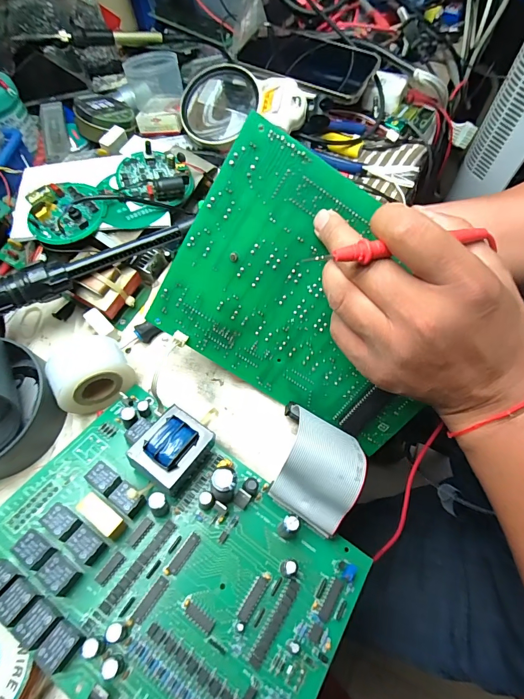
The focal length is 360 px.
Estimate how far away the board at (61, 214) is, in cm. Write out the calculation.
Endpoints: (28, 214), (105, 214)
Real size ≈ 7.0 cm
Apparent size = 105 − 28 = 77 px
Distance = focal length × real size ÷ apparent size = 360 × 7.0 ÷ 77 = 32.7 cm
